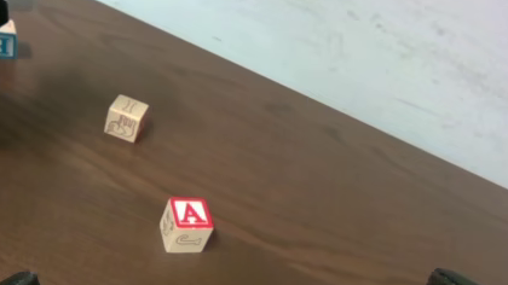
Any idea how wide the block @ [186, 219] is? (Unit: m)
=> 0.042 meters
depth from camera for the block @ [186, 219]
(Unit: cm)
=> 28.8 centimeters
